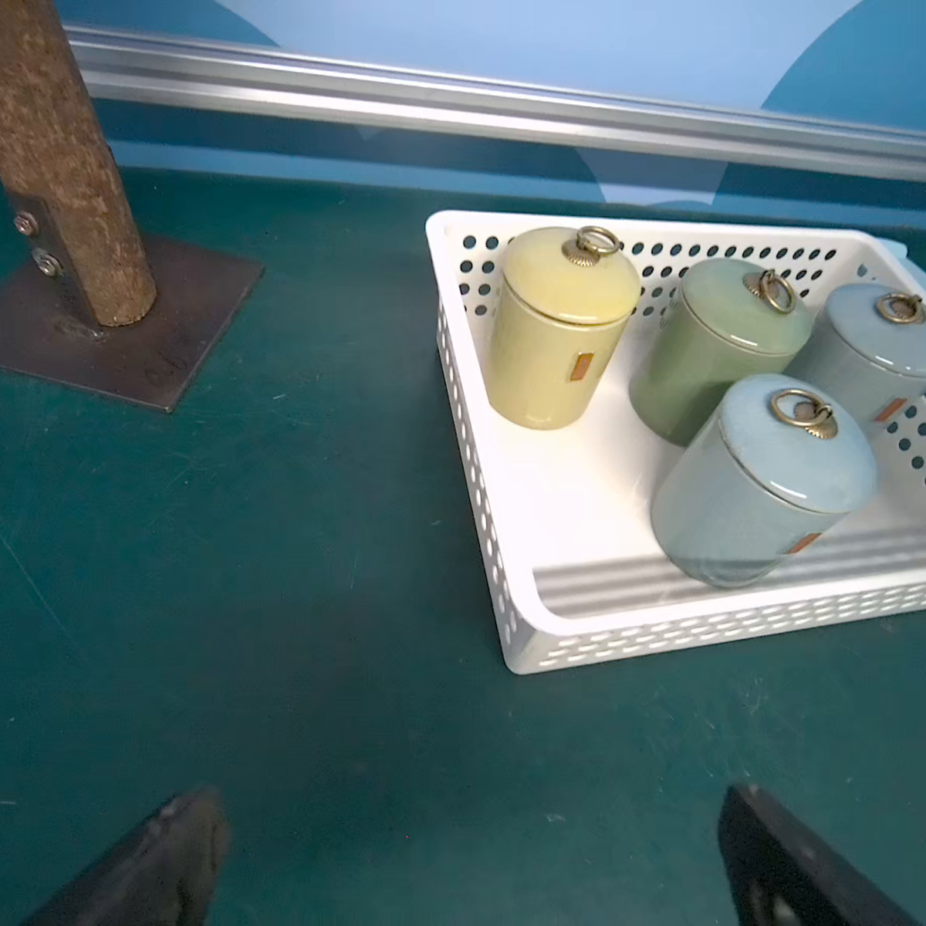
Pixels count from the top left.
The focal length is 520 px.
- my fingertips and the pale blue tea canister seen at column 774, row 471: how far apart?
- approx. 19.9 cm
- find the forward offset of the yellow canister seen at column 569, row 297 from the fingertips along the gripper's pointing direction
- approx. 22.4 cm
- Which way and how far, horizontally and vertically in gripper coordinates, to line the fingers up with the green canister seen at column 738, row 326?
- right 14.5 cm; up 4.0 cm
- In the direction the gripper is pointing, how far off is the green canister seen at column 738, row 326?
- approx. 23.0 cm
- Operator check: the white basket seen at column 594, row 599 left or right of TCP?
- right
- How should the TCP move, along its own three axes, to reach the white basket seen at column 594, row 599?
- right 6.5 cm; down 8.3 cm; forward 16.5 cm
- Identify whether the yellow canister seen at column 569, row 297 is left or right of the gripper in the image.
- right
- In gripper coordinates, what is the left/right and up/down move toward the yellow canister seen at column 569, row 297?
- right 5.0 cm; up 5.5 cm
